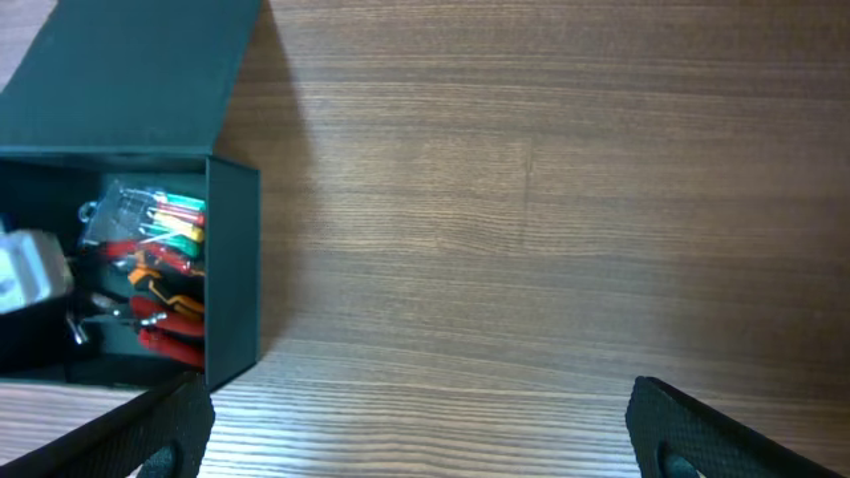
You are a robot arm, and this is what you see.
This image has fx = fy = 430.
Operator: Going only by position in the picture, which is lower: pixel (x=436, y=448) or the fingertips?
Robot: pixel (x=436, y=448)
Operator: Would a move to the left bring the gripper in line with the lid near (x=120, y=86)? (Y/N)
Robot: Y
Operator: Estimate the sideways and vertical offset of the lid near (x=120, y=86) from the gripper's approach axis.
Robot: 247mm to the left, 39mm up
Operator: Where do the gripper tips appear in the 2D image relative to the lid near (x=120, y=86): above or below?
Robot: below
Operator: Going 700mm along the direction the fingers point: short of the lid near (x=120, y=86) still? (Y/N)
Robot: N
